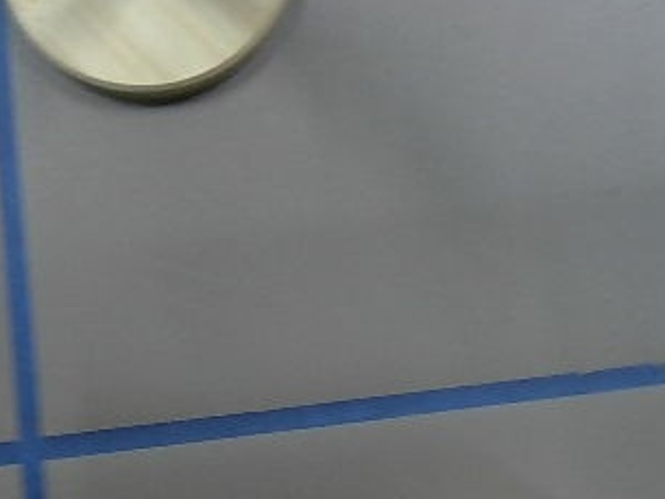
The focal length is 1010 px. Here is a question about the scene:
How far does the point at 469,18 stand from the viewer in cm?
45.4

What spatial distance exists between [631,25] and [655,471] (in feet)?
0.635

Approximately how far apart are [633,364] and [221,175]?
0.192m

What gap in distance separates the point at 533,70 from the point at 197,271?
169 millimetres

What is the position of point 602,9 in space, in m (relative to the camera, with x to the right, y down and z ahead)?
(0.118, -0.104, 0.456)

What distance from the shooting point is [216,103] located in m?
0.444

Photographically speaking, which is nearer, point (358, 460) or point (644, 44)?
point (358, 460)

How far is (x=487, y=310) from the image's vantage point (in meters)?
0.428

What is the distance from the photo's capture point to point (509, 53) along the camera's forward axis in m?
0.451

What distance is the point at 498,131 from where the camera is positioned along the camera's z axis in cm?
44.4

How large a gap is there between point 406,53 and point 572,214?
0.100 m

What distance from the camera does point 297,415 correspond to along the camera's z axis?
41.8 cm

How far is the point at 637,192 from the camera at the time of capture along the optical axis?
440 mm

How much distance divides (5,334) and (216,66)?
0.143 meters

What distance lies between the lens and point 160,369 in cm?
42.0

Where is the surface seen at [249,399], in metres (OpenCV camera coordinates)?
(-0.034, 0.063, 0.418)

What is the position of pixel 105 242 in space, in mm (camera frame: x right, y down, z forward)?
(-96, -3, 430)

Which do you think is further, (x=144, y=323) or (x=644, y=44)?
(x=644, y=44)

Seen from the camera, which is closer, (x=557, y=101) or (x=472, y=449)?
(x=472, y=449)

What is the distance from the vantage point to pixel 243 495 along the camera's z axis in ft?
1.343

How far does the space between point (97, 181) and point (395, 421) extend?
16.2 centimetres
